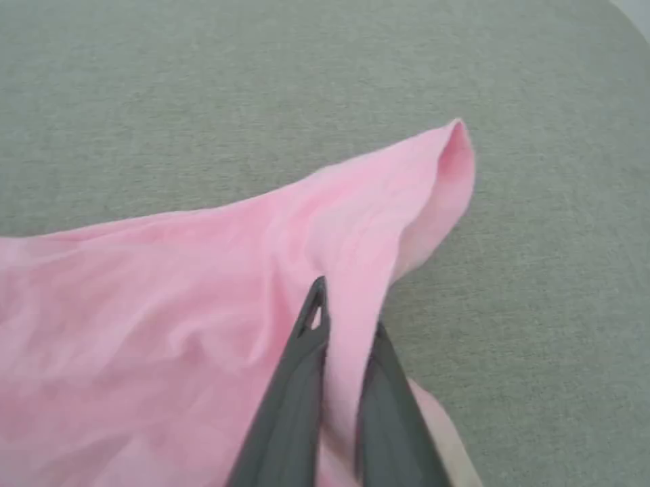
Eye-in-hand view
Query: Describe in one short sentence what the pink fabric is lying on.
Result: The pink fabric is lying on a grey-green surface.
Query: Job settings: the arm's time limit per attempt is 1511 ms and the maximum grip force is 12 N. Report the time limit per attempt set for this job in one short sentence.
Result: The time limit per attempt is 1511 ms.
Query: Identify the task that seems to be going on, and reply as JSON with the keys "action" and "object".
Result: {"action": "grasping and lifting", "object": "pink cloth"}
Query: What's the depth to the garment at <144, 304> in centimetres?
Result: 14.4
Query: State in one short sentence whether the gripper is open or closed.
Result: The gripper is closed, pinching a fold of material between its fingers.
